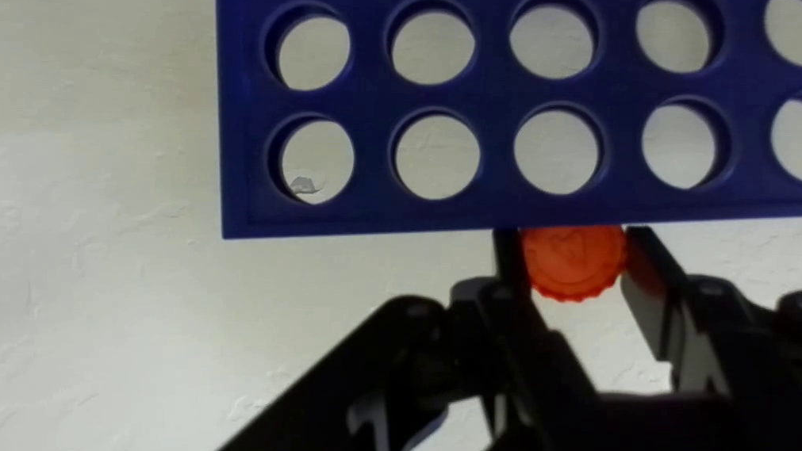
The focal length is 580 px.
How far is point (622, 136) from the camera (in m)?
0.156
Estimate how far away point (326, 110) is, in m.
0.157
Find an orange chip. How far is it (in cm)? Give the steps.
Location: (574, 267)
Endpoints: (573, 227), (575, 300)
Span in pixels = √((575 − 573)² + (300 − 227)²) = 73 px
Real span ≈ 2.0 cm
Depth = focal length × real span ÷ span in pixels = 580 × 2.0 ÷ 73 = 15.9 cm
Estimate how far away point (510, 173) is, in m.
0.156
